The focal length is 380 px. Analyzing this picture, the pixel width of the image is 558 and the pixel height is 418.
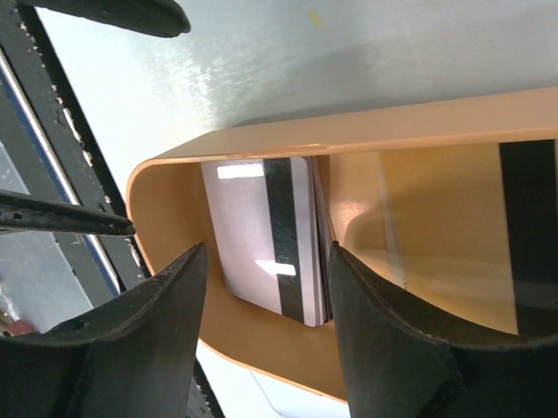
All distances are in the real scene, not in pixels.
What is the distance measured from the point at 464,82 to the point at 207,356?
0.850ft

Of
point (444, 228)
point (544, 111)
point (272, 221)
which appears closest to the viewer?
point (544, 111)

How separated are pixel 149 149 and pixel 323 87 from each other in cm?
11.4

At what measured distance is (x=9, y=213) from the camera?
0.283ft

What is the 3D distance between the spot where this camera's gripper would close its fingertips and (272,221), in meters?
0.01

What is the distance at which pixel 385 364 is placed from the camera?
2.97 inches

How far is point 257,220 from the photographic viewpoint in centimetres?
16.1

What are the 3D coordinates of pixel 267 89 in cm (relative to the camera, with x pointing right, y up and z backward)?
(-0.5, 4.7, -14.7)

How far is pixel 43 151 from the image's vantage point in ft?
0.90

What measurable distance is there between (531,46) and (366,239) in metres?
0.08

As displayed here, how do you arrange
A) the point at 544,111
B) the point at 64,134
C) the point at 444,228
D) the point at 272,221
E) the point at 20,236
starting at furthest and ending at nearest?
the point at 20,236 → the point at 64,134 → the point at 272,221 → the point at 444,228 → the point at 544,111

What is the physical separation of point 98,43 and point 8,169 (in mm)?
203

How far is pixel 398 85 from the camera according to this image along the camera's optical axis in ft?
0.39

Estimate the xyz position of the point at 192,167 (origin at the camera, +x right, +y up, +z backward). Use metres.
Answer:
(-0.041, 0.019, -0.176)

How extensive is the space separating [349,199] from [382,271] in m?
0.03

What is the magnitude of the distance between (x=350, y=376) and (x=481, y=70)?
94 millimetres

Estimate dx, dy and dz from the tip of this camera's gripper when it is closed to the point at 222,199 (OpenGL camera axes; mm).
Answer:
(-20, 21, -18)

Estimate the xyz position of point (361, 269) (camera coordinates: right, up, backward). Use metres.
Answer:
(0.025, -0.018, -0.114)

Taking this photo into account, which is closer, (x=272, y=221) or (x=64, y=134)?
(x=272, y=221)

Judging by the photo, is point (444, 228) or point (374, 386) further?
point (444, 228)

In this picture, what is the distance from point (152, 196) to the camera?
0.533ft

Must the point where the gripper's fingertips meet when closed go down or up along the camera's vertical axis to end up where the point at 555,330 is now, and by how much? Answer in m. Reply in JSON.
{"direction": "down", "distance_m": 0.023}

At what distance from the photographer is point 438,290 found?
0.464ft

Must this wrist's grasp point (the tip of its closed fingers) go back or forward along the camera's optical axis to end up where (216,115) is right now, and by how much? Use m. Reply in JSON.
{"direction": "forward", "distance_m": 0.019}

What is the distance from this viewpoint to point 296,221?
150mm

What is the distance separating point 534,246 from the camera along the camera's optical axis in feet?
0.38
